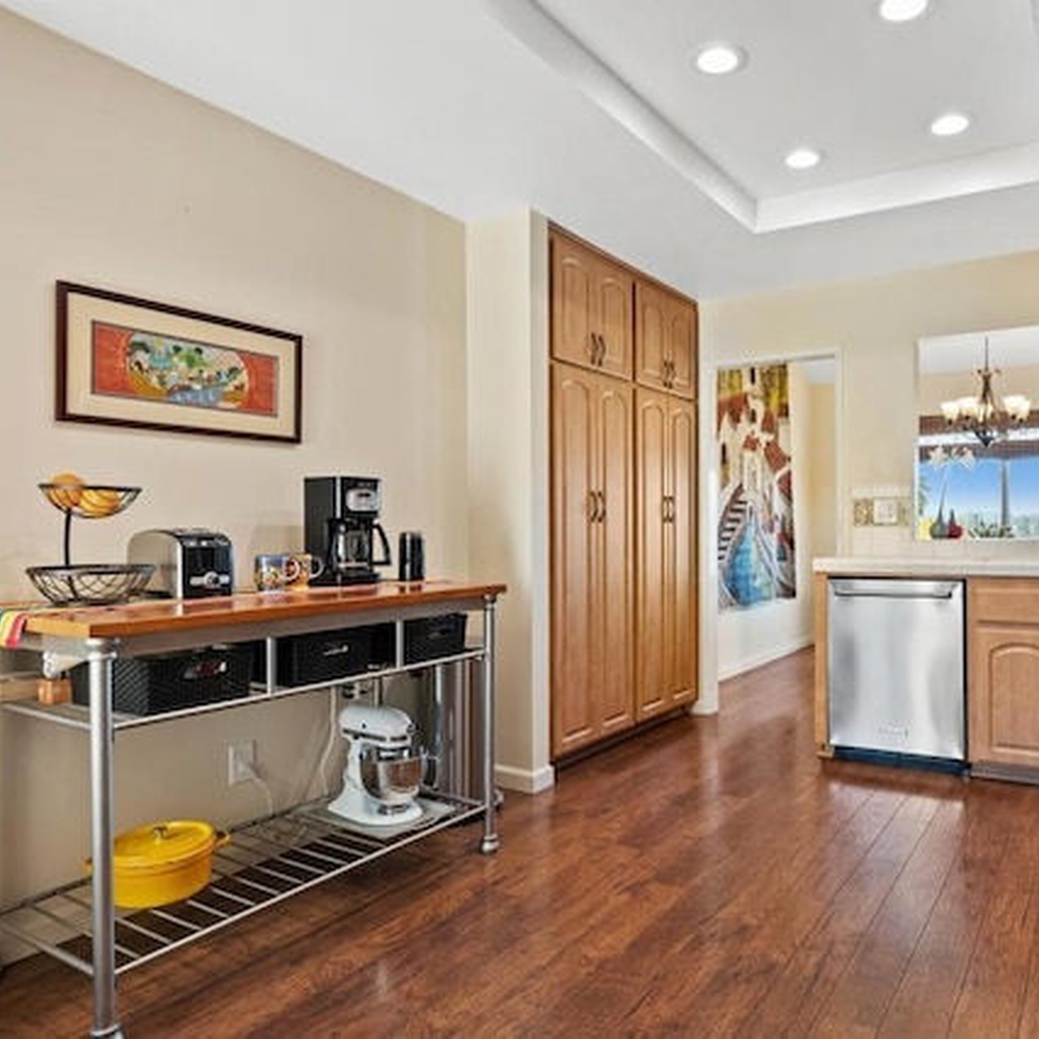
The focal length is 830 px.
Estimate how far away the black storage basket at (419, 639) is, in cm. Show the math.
Edge pixels: (370, 649), (467, 634)
Real size ≈ 30.5 cm
Apparent size = √((467 − 370)² + (649 − 634)²) = 98 px
Depth = focal length × real size ÷ apparent size = 830 × 30.5 ÷ 98 = 258.3 cm
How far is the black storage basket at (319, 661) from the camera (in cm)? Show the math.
Edge pixels: (252, 666), (372, 651)
Real size ≈ 32.3 cm
Apparent size = √((372 − 252)² + (666 − 651)²) = 121 px
Depth = focal length × real size ÷ apparent size = 830 × 32.3 ÷ 121 = 221.6 cm
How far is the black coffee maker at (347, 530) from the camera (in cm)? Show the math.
Edge pixels: (347, 476), (347, 585)
Real size ≈ 35.8 cm
Apparent size = 585 − 476 = 109 px
Depth = focal length × real size ÷ apparent size = 830 × 35.8 ÷ 109 = 272.6 cm
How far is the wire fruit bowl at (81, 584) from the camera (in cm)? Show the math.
Edge pixels: (27, 576), (153, 572)
Real size ≈ 30.6 cm
Apparent size = √((153 − 27)² + (576 − 572)²) = 126 px
Depth = focal length × real size ÷ apparent size = 830 × 30.6 ÷ 126 = 201.6 cm
